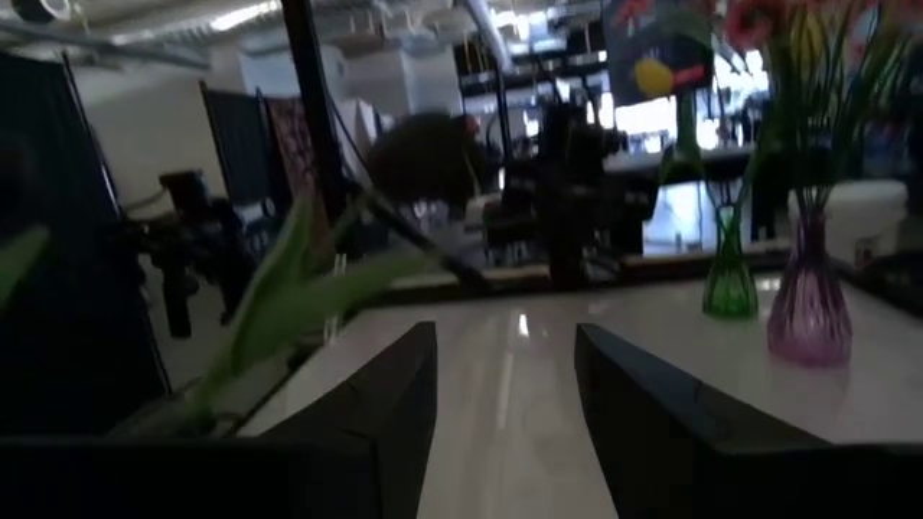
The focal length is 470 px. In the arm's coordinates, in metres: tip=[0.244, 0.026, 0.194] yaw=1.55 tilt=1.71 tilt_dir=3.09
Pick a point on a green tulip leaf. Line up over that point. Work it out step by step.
Green tulip leaf: at (296, 294)
Going straight down, the gripper lands: below the picture
Error right in the picture ≈ -0.071 m
Error up in the picture ≈ 0.058 m
Picture right, in the arm's axes = (cos(yaw), sin(yaw)) = (cos(1.55), sin(1.55)) = (0.021, 1.000)
Picture up, in the arm's axes = (-sin(yaw), cos(yaw)) = (-1.000, 0.021)
Move = error right × picture right + error up × picture up = -0.071 × (0.021, 1.000) + 0.058 × (-1.000, 0.021) = (-0.059, -0.070) m
Target = tip + move = (0.244, 0.026) + (-0.059, -0.070) = (0.185, -0.044) m
Length of the move = √((-0.059)² + (-0.070)²) = 0.092 m
Lined up before the move (within 0.02 m)? 0.092 ≥ 0.02, so no
